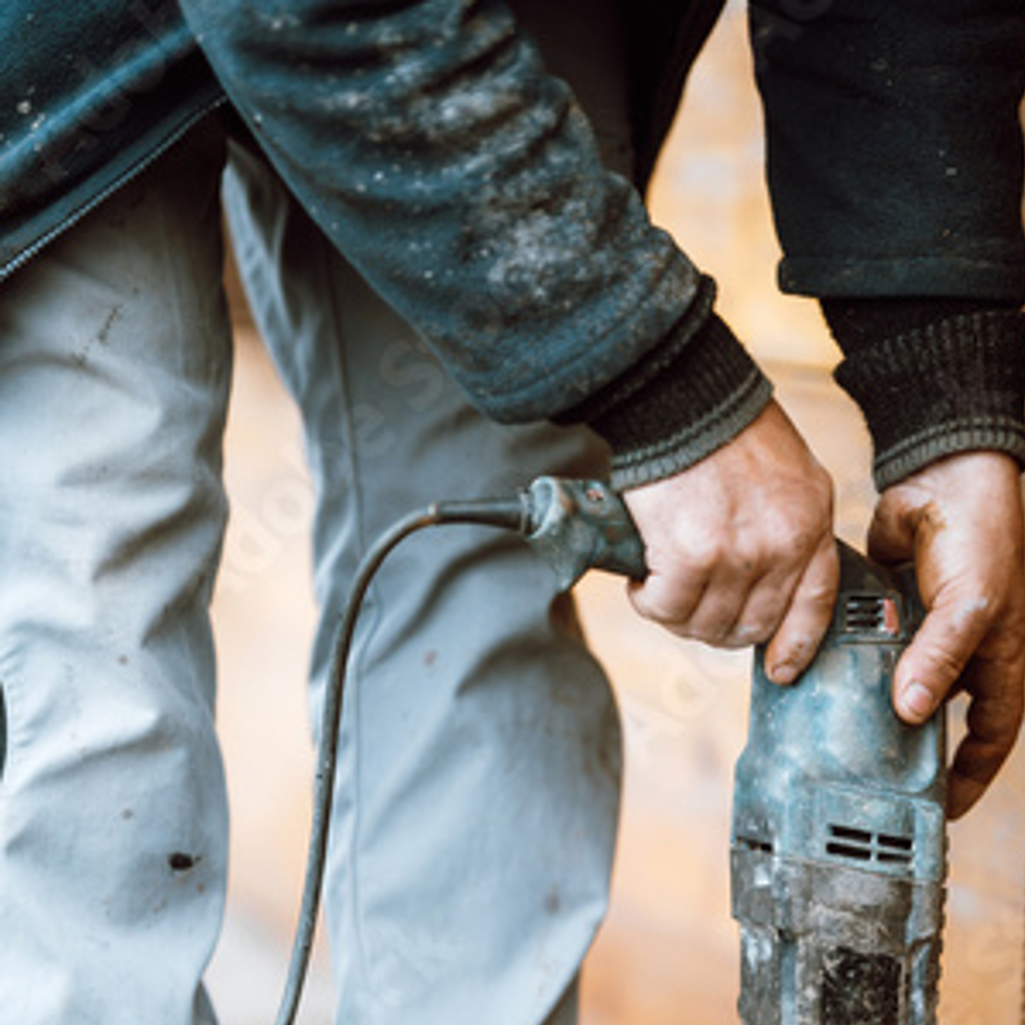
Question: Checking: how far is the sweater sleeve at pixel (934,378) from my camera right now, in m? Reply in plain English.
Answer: Roughly 2.1 m from the viewpoint.

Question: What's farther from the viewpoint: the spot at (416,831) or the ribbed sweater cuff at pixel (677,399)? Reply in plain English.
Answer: The spot at (416,831) is the more distant one.

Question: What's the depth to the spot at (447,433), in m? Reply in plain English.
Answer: Approximately 2.3 m.

